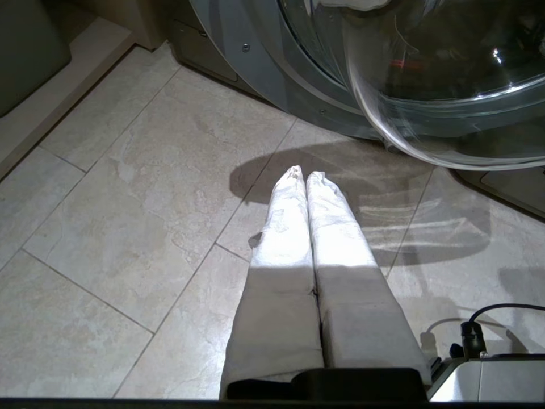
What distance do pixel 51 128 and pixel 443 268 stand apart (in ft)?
3.238

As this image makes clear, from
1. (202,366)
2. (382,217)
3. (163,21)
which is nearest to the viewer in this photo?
(202,366)

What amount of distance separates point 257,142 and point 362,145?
10.15 inches

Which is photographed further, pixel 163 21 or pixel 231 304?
pixel 163 21

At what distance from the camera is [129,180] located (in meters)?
0.873

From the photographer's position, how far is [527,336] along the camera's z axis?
726 mm

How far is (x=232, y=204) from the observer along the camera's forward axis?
84.6 cm

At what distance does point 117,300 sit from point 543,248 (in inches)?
36.14

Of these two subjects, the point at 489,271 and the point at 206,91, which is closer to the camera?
the point at 489,271

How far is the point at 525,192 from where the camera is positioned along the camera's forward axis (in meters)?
0.776

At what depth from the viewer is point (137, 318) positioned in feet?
2.440

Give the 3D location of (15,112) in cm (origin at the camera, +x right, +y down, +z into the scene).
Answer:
(-62.1, -22.1, 88.6)

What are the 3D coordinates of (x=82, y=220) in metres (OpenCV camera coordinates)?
(-0.431, 0.035, 0.831)

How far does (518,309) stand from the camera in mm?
747

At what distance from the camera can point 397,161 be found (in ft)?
2.925

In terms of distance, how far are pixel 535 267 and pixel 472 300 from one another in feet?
0.538

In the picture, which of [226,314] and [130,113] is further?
[130,113]

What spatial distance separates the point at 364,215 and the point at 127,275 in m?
0.531

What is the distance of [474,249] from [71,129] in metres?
0.997

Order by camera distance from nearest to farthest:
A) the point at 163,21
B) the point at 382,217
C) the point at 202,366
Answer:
1. the point at 202,366
2. the point at 382,217
3. the point at 163,21

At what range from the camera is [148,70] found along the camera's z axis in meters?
1.010

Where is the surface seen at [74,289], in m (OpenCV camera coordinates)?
(-0.417, 0.179, 0.769)

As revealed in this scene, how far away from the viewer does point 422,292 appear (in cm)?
76.2
